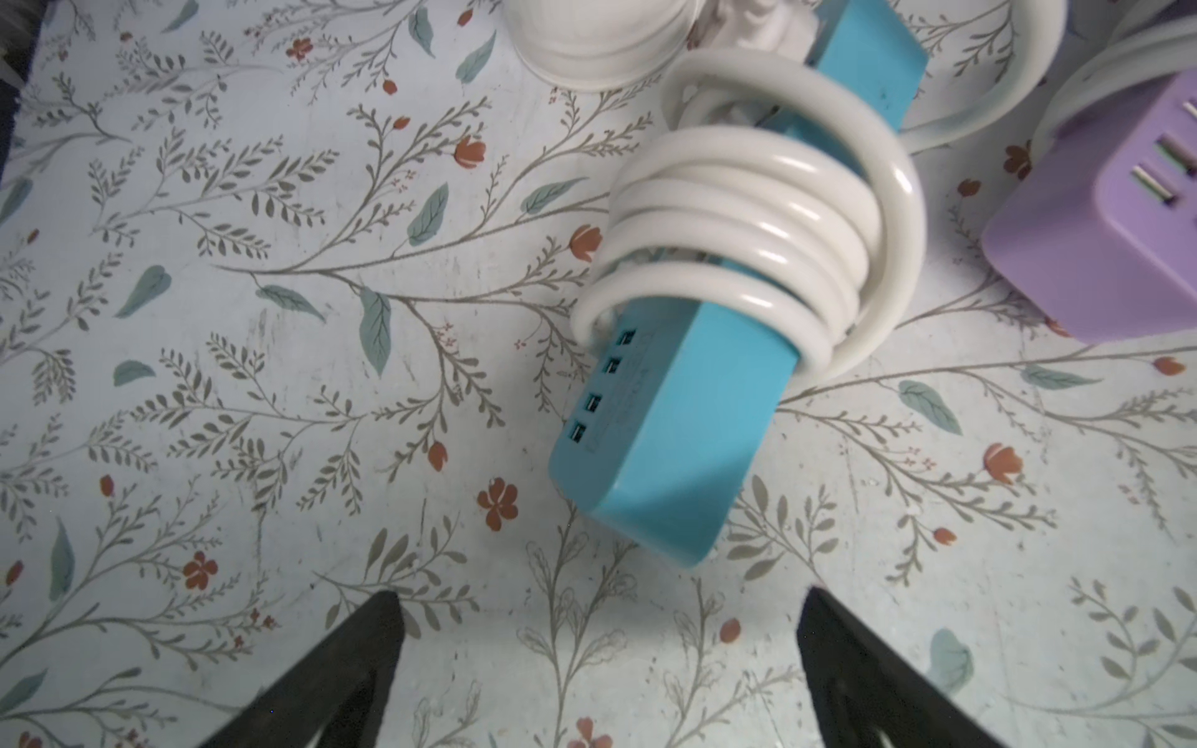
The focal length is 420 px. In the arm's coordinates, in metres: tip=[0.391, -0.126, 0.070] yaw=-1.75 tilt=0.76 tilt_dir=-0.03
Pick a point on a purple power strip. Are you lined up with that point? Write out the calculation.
Purple power strip: pixel (1091, 237)
Spot straight below the gripper: (619, 574)
Offset right in the picture ≈ 0.122 m
Offset up in the picture ≈ 0.079 m
Picture right, in the arm's axes = (cos(yaw), sin(yaw)) = (cos(-1.75), sin(-1.75)) = (-0.178, -0.984)
Picture up, in the arm's axes = (-sin(yaw), cos(yaw)) = (0.984, -0.178)
Move = offset right * picture right + offset up * picture up = 0.122 * (-0.178, -0.984) + 0.079 * (0.984, -0.178) = (0.056, -0.134) m
New position = tip + move = (0.391, -0.126) + (0.056, -0.134) = (0.447, -0.260) m
Distance to move = sqrt(0.056^2 + (-0.134)^2) = 0.145 m
Lined up (within 0.02 m)? 0.145 >= 0.02, so no
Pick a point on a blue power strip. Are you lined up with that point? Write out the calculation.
Blue power strip: pixel (671, 419)
Spot straight below the gripper: (619, 574)
Offset right in the picture ≈ 0.018 m
Offset up in the picture ≈ 0.038 m
Picture right, in the arm's axes = (cos(yaw), sin(yaw)) = (cos(-1.75), sin(-1.75)) = (-0.178, -0.984)
Picture up, in the arm's axes = (-sin(yaw), cos(yaw)) = (0.984, -0.178)
Move = offset right * picture right + offset up * picture up = 0.018 * (-0.178, -0.984) + 0.038 * (0.984, -0.178) = (0.034, -0.024) m
New position = tip + move = (0.391, -0.126) + (0.034, -0.024) = (0.425, -0.150) m
Distance to move = sqrt(0.034^2 + (-0.024)^2) = 0.042 m
Lined up (within 0.02 m)? 0.042 >= 0.02, so no
